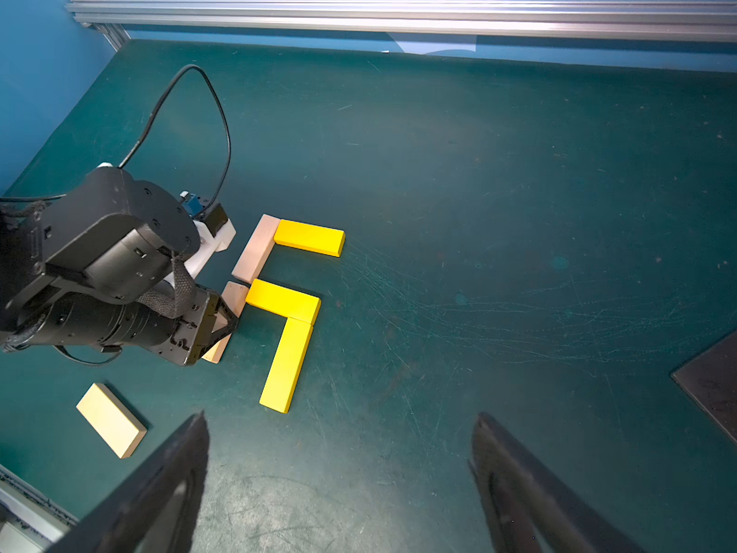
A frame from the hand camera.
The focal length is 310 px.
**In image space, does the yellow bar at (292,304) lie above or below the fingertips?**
In the 2D image, the yellow bar at (292,304) is above the fingertips.

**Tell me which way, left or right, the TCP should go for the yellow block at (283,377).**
Looks like left.

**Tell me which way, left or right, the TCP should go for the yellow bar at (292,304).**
Looks like left.

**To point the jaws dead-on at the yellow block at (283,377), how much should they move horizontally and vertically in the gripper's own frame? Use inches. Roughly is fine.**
Move the gripper 2 inches to the left and 7 inches down.

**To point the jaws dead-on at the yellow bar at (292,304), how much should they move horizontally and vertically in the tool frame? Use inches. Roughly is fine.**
To line the gripper up with the yellow bar at (292,304) in its own frame, it should move 2 inches to the left and 5 inches down.

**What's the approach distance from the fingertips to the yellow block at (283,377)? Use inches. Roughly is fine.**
About 8 inches, forward only.

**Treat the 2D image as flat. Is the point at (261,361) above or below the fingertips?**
In the 2D image, the point at (261,361) is above the fingertips.

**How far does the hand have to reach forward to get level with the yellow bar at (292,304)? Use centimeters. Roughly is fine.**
26 centimeters in the pointing direction.

